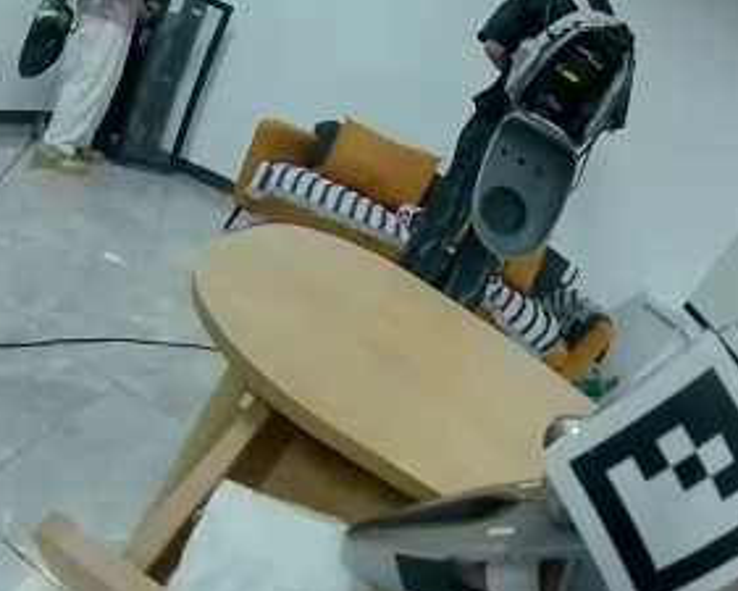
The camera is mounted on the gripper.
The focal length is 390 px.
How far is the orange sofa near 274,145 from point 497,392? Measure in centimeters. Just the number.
152.3
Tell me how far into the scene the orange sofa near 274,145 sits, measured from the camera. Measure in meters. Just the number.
1.669
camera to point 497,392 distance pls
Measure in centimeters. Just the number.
45.0
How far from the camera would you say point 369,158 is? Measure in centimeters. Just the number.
192.9
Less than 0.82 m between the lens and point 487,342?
yes
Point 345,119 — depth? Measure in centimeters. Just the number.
199.9
